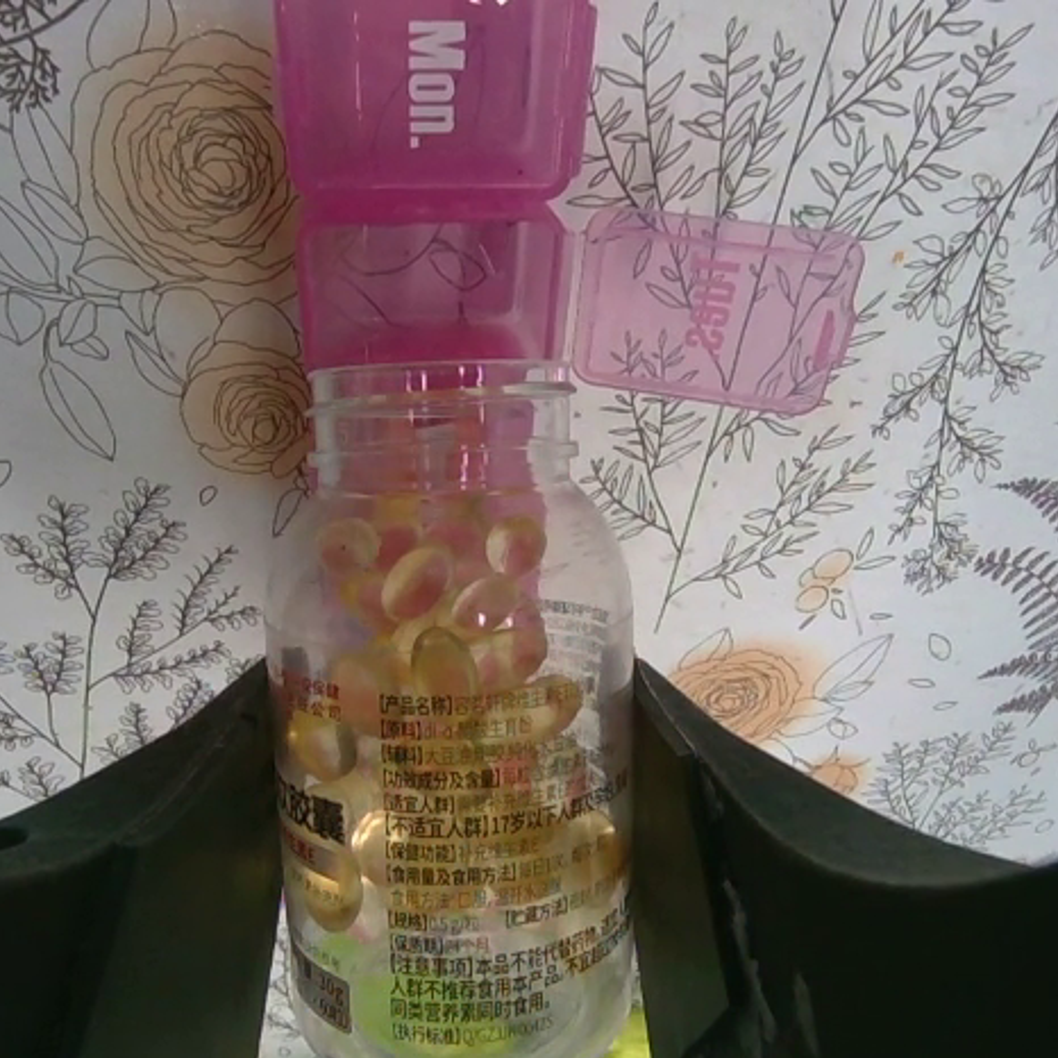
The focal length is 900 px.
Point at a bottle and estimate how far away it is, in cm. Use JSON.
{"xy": [450, 648], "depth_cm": 10.7}
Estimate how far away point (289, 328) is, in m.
0.152
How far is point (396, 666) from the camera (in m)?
0.107
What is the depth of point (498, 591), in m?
0.109
